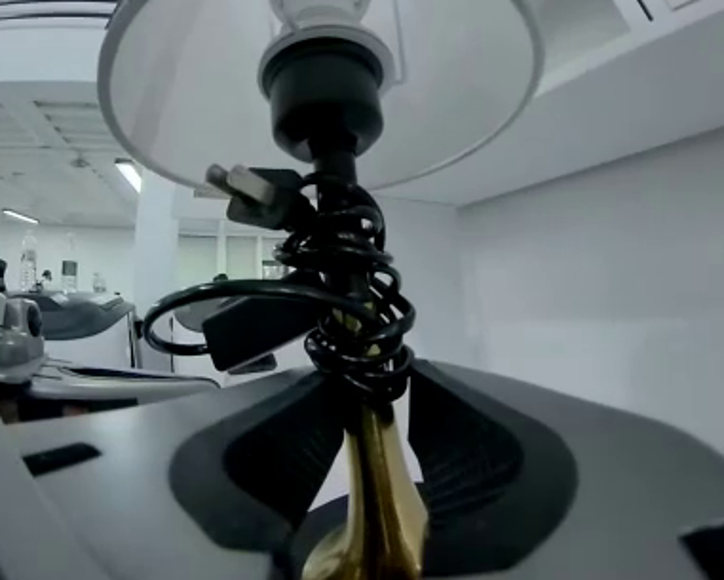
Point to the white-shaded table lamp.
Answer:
(430,14)

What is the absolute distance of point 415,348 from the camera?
48.0cm

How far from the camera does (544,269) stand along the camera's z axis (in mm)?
416

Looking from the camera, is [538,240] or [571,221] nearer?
[571,221]

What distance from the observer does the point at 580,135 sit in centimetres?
21.7

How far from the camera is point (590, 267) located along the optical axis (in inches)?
13.73

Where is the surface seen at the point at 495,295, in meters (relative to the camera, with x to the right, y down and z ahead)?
(0.246, 0.017, 0.509)

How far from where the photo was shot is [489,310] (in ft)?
1.713

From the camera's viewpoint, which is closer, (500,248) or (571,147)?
(571,147)

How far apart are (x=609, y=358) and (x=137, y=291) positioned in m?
1.920

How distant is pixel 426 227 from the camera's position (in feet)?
1.608

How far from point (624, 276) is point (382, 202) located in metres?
0.374

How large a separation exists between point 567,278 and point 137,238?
189.9 centimetres

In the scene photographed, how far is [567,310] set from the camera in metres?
0.389

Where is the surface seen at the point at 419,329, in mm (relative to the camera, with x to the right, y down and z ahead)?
(95, 68, 483)

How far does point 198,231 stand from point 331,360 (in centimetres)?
627.9

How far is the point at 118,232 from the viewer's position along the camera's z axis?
4225mm
